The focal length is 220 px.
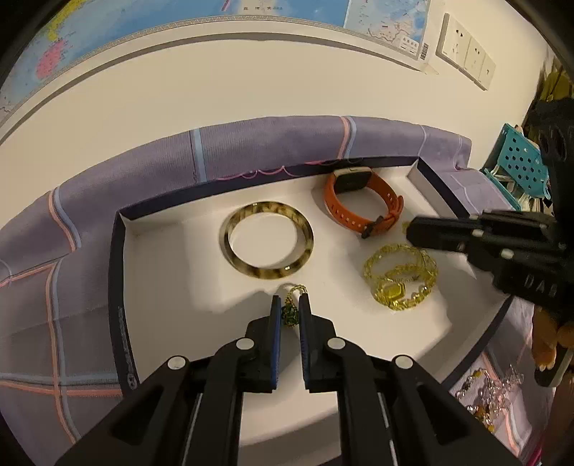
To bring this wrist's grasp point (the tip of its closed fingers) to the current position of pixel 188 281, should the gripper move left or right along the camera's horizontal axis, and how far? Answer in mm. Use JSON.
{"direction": "left", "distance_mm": 65}

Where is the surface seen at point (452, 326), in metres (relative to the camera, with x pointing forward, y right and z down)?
(0.134, 0.134, 0.064)

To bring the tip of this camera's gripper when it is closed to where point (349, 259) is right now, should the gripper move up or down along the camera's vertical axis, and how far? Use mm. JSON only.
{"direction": "up", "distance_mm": 26}

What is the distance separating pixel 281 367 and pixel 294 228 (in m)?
0.098

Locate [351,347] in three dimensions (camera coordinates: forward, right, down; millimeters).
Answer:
(73, 24, 37)

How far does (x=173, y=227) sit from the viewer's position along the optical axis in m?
0.150

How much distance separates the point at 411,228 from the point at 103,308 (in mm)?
224

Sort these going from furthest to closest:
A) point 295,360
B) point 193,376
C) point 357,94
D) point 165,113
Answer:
point 357,94
point 165,113
point 295,360
point 193,376

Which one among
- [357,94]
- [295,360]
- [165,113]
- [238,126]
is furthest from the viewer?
[357,94]

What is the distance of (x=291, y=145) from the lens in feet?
0.697

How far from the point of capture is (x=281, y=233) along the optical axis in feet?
0.525

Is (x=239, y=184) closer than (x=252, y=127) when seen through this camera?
Yes

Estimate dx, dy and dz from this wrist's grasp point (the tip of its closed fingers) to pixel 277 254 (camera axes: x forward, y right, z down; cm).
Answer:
(1.9, -0.7, -3.0)

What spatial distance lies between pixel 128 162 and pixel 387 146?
1.034 ft

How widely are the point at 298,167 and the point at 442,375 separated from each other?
197mm

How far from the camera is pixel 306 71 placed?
0.171 m

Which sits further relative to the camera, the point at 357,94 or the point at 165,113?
the point at 357,94

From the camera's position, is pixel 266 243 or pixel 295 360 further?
pixel 266 243

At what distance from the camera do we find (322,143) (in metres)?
0.224

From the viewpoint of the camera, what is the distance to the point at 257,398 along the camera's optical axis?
100mm

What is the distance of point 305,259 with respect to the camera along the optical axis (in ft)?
0.474

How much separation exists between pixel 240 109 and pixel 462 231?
214 mm

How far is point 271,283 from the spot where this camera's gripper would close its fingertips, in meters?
0.018

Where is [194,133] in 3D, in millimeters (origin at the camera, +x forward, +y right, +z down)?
(174, -88, -108)

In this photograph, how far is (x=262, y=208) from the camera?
0.167 meters

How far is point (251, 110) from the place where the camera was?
0.188m
